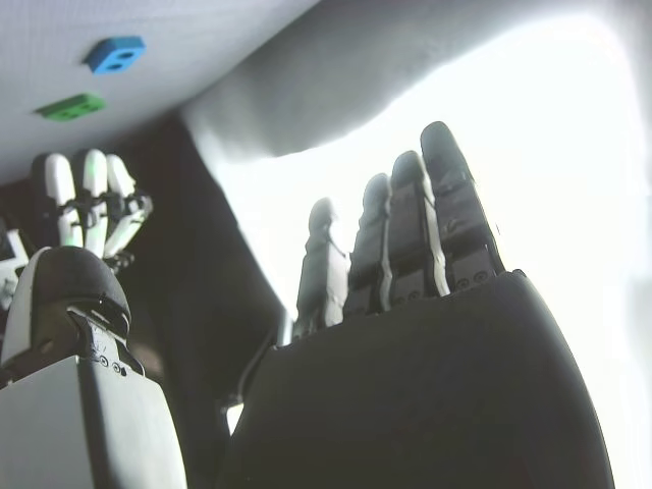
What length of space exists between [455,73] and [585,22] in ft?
0.30

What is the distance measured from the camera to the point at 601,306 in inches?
11.78

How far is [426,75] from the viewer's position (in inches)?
11.32

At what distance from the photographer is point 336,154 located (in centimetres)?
40.4

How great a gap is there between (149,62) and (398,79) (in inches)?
8.06

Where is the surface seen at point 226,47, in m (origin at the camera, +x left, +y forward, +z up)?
(0.108, 0.296, 0.189)

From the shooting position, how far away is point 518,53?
24.5cm

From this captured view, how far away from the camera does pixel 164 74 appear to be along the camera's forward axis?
30.3 cm

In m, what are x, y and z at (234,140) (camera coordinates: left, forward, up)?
(0.163, 0.480, 0.172)

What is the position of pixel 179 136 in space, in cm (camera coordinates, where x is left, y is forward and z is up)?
(27.1, 53.7, 20.0)

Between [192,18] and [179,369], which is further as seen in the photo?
[179,369]

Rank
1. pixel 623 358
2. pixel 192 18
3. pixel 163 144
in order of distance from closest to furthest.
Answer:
pixel 192 18 < pixel 623 358 < pixel 163 144

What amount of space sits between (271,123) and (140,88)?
0.15 metres

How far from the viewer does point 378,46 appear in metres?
0.29

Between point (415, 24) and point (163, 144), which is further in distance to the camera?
point (163, 144)

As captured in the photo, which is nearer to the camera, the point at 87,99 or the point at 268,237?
the point at 87,99

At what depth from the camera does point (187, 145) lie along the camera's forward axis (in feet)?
1.77

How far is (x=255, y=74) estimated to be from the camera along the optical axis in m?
0.39

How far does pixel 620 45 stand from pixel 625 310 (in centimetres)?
20.8

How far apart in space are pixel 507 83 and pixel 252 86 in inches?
11.23

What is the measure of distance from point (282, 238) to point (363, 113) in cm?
27.1

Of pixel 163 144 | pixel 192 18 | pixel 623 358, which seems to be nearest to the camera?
pixel 192 18

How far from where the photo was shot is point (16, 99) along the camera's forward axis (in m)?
0.22
